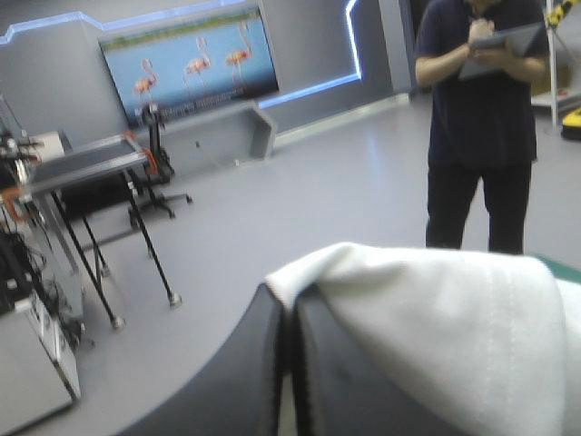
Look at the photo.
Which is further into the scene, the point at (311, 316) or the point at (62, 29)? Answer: the point at (62, 29)
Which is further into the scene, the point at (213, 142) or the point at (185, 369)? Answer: the point at (213, 142)
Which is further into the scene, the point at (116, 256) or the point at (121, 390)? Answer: the point at (116, 256)
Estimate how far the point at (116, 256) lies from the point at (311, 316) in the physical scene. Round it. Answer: approx. 4.2m
